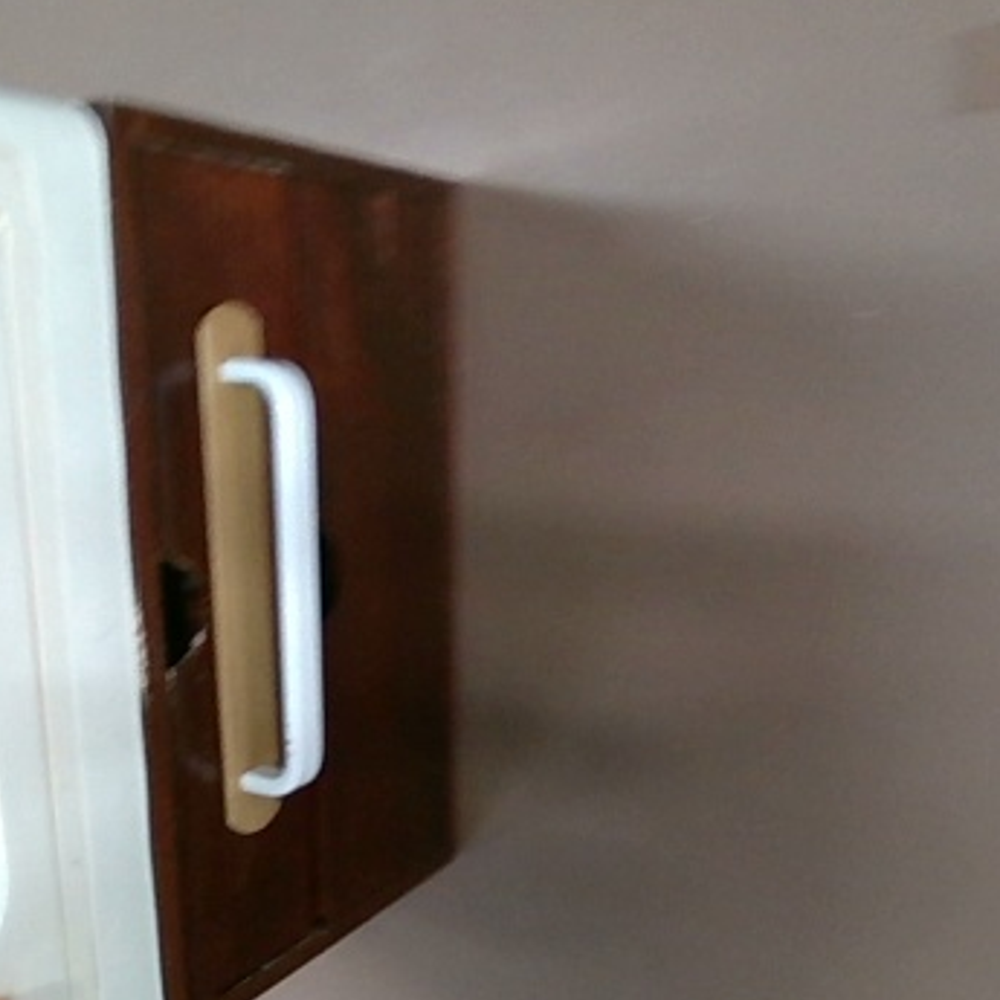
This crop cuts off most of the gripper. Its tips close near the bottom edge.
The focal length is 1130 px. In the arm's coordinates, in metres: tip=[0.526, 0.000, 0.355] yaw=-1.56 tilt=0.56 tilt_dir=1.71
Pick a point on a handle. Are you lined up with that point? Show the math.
Handle: pixel (276, 378)
Where the gripper would land: (886, 573)
Error right in the picture ≈ -0.186 m
Error up in the picture ≈ 0.081 m
Picture right, in the arm's axes = (cos(yaw), sin(yaw)) = (cos(-1.56), sin(-1.56)) = (0.011, -1.000)
Picture up, in the arm's axes = (-sin(yaw), cos(yaw)) = (1.000, 0.011)
Move = error right · picture right + error up · picture up = -0.186 · (0.011, -1.000) + 0.081 · (1.000, 0.011) = (0.079, 0.187) m
Target = tip + move = (0.526, 0.000) + (0.079, 0.187) = (0.605, 0.187) m
Distance to move = √(0.079² + 0.187²) = 0.203 m
Lined up (within 0.02 m)? 0.203 ≥ 0.02, so no
